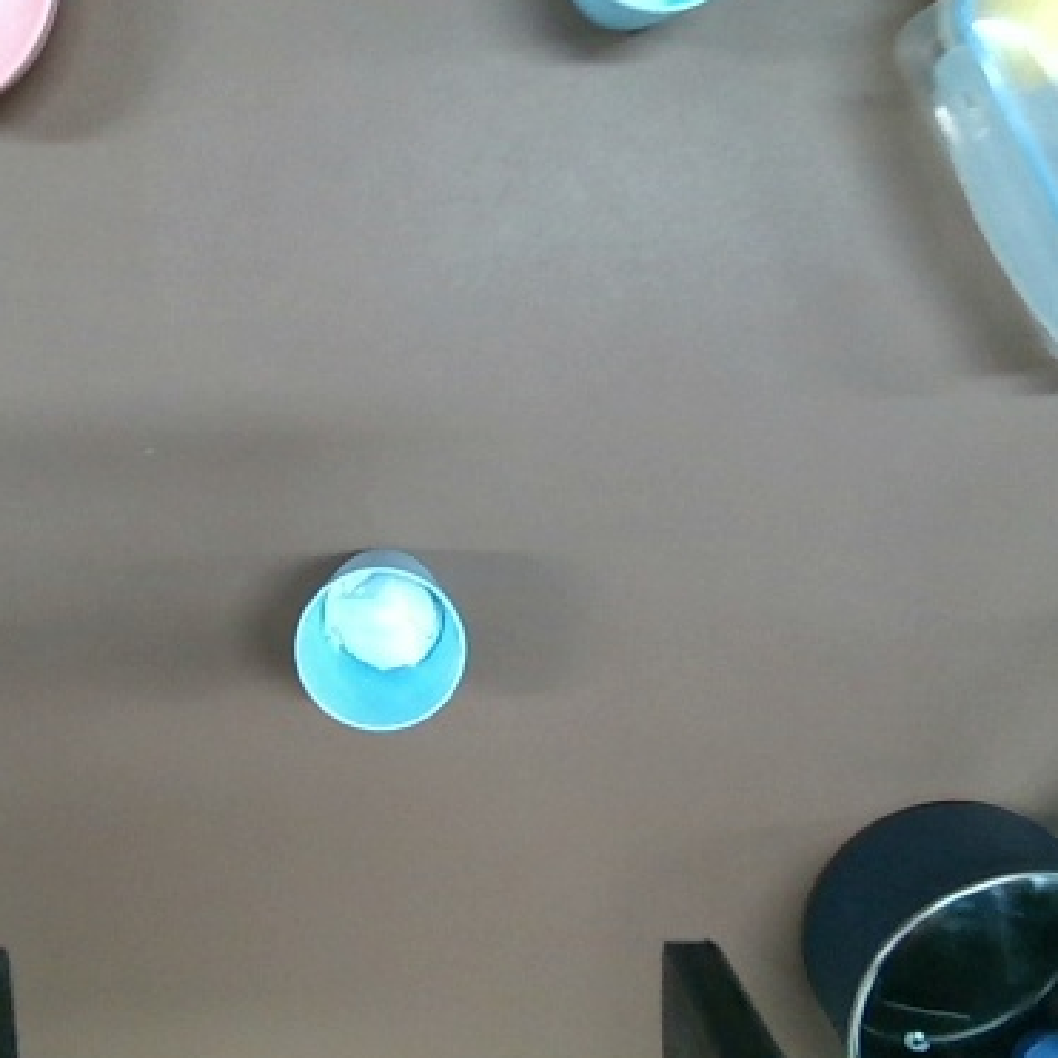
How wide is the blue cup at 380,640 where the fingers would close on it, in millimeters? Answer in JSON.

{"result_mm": 85}

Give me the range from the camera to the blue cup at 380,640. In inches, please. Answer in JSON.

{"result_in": 22.1}

